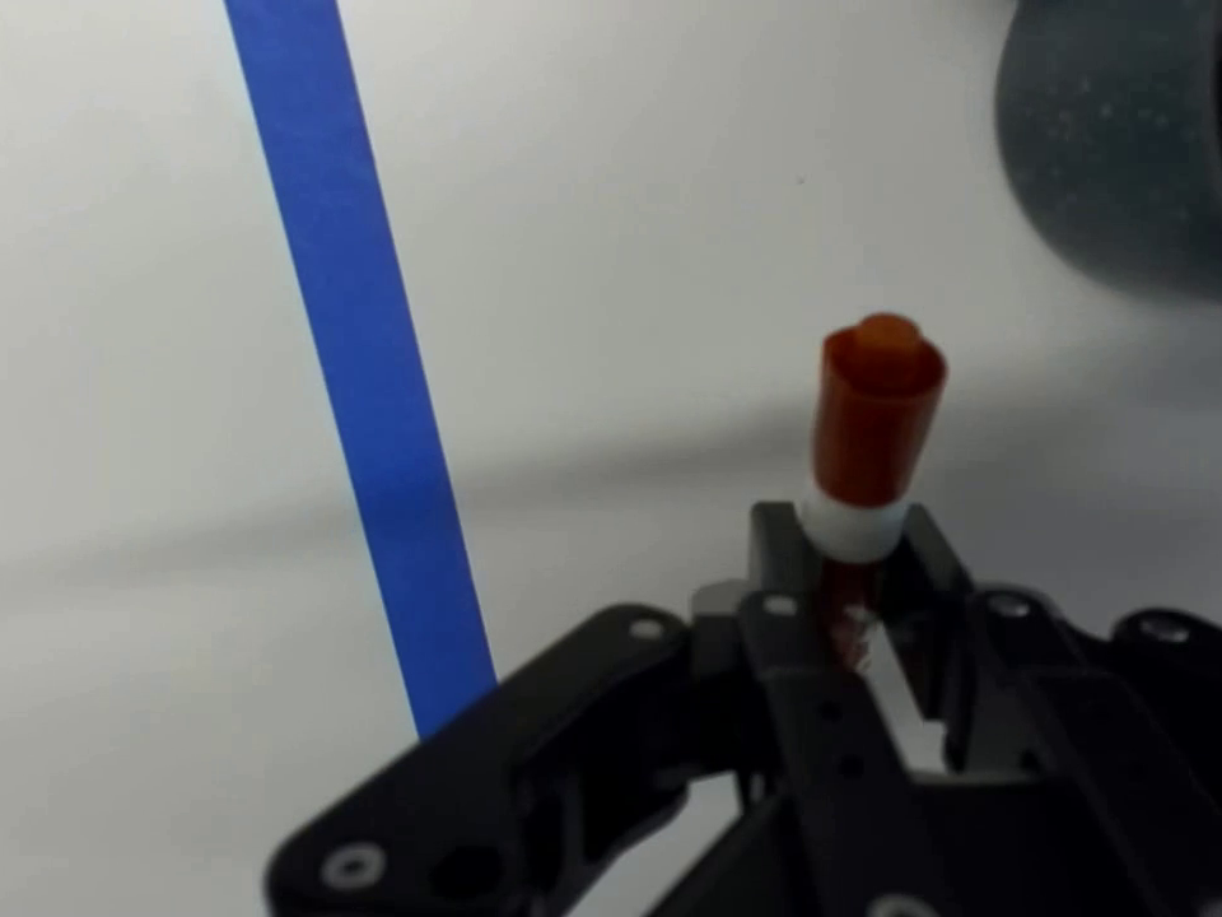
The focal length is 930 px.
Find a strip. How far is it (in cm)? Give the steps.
Pixel: (354, 319)
Edges: (321, 369), (418, 344)
Size in the image = sqrt((418 - 321)^2 + (369 - 344)^2) = 100 px
Physical size ≈ 2.3 cm
Depth = focal length * physical size / size in the image = 930 * 2.3 / 100 = 21.4 cm
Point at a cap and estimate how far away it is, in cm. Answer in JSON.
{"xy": [880, 427], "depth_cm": 12.8}
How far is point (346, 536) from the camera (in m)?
0.23
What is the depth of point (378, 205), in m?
0.21
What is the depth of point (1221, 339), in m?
0.23
